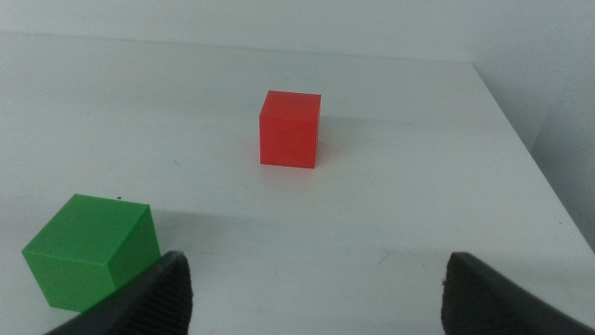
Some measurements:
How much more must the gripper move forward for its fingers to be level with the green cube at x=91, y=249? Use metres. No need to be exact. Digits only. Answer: 0.10
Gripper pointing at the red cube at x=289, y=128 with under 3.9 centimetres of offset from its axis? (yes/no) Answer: yes
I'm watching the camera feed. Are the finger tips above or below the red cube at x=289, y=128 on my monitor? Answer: below
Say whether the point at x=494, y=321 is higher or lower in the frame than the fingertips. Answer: lower
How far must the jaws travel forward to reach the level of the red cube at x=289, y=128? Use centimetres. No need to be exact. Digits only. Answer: 25
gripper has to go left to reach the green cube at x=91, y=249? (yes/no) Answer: yes
